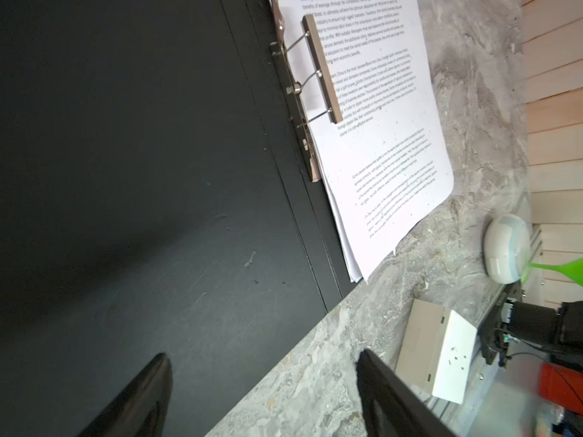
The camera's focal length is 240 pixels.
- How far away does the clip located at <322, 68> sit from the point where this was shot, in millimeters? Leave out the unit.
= 179
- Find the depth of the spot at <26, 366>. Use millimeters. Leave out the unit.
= 97
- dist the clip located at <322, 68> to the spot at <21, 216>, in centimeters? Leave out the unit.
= 19.1
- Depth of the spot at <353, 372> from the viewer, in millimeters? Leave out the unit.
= 247
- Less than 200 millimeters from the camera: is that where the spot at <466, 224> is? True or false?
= False
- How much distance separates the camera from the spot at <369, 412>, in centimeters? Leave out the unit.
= 8.5
